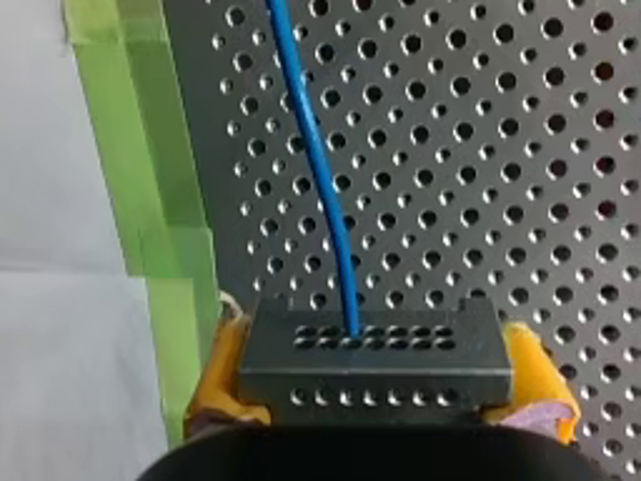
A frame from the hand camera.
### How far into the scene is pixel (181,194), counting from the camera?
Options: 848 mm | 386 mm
386 mm

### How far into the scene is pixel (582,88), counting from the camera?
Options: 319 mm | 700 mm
319 mm

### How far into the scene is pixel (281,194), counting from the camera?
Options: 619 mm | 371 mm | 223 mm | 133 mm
371 mm

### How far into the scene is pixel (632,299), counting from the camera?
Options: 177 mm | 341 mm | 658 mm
341 mm

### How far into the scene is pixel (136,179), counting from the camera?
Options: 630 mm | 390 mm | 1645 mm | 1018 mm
390 mm

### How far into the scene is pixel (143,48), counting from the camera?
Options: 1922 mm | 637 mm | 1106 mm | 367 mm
367 mm

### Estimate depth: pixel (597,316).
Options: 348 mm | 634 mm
348 mm

